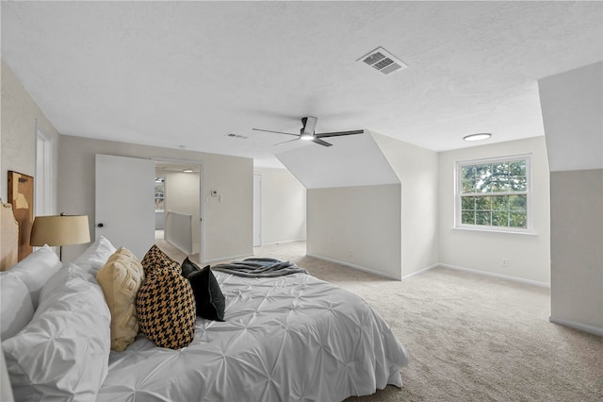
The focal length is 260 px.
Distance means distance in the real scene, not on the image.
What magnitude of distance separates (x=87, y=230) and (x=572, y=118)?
4622mm

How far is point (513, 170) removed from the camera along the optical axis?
4.33m

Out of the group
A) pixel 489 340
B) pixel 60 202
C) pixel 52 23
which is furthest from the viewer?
pixel 60 202

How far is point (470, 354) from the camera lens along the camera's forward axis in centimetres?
223

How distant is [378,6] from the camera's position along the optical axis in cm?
136

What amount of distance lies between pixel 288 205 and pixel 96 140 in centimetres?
508

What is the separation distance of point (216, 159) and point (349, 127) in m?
3.05

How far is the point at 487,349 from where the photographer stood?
2305 mm

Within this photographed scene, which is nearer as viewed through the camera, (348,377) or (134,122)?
(348,377)

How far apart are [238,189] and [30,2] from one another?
4.49 metres

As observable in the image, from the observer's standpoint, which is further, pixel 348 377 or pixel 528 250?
pixel 528 250

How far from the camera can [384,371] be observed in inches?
70.4

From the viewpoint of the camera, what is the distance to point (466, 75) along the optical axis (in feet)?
6.93

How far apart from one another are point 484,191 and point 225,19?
502cm

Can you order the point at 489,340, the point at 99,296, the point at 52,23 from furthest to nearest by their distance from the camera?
the point at 489,340 → the point at 52,23 → the point at 99,296

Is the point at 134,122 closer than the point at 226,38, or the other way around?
the point at 226,38

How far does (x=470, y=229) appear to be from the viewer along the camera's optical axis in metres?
4.75

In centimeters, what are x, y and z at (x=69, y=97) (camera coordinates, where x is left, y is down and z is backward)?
(229, -102, -255)

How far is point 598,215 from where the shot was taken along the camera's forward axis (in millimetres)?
2578

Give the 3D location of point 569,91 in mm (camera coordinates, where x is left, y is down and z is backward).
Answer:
(-2248, -920, -2166)

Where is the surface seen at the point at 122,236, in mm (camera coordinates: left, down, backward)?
(3004, 591, -4324)

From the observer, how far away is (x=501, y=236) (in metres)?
4.39

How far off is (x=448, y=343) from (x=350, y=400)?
1.26m
